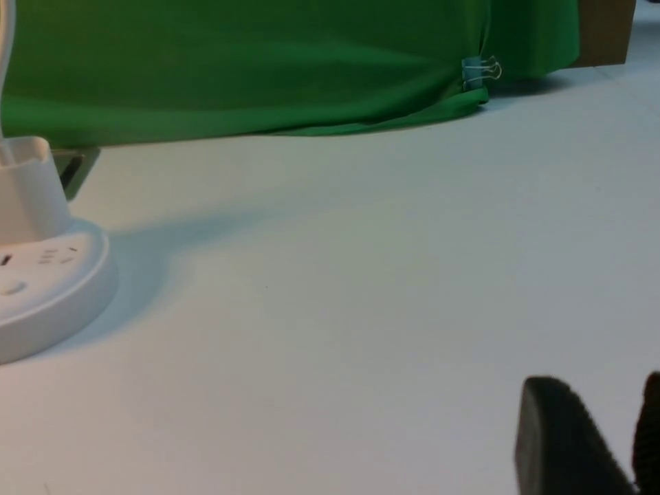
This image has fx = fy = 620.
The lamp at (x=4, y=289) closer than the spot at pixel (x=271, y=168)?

Yes

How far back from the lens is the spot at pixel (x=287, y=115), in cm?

Estimated at 65.5cm.

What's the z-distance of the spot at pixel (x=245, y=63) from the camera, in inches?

25.0in.

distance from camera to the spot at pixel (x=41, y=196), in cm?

The spot at pixel (x=41, y=196) sits about 42.9cm away.

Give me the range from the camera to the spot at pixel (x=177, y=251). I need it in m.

0.472m.

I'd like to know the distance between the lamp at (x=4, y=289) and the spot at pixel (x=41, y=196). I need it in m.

0.072m or so.

